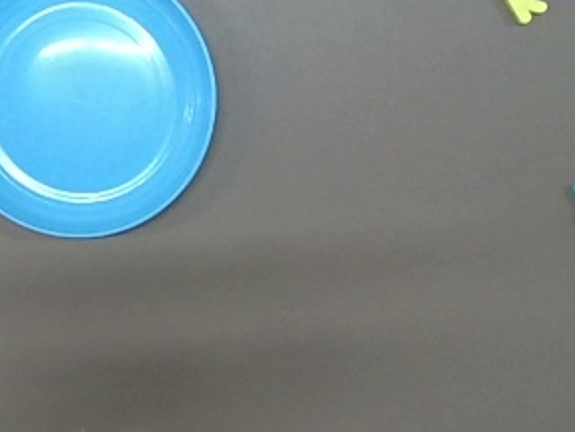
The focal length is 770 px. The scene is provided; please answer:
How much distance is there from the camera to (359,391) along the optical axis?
61.5cm

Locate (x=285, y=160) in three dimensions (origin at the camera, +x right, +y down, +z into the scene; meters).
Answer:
(-0.003, -0.042, 0.581)

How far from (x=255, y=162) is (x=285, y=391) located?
0.592 ft

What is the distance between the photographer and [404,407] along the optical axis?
2.040ft

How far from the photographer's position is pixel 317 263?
1.955ft

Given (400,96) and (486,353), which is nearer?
(400,96)

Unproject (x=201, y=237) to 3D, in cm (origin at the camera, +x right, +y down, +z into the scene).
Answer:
(-6.6, 1.6, 58.1)

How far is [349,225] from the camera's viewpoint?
59.5 cm

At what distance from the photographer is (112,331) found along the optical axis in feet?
1.911

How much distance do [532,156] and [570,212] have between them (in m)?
0.053

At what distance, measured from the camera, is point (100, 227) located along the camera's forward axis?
21.78 inches

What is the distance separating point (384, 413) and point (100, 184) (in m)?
0.285

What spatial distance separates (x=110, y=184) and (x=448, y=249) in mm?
261

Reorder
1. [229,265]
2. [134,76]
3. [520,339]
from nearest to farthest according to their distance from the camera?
[134,76] → [229,265] → [520,339]

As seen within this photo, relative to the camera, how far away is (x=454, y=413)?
2.060 feet

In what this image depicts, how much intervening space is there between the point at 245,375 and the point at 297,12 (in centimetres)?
27.6

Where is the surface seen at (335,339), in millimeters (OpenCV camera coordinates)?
(35, 95, 606)

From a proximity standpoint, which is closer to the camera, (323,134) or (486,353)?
(323,134)

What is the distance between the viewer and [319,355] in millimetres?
607

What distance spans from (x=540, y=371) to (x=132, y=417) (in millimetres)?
321

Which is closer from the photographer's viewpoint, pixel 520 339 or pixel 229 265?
pixel 229 265

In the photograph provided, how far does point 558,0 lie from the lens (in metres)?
0.591

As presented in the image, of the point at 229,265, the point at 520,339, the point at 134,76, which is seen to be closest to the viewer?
the point at 134,76
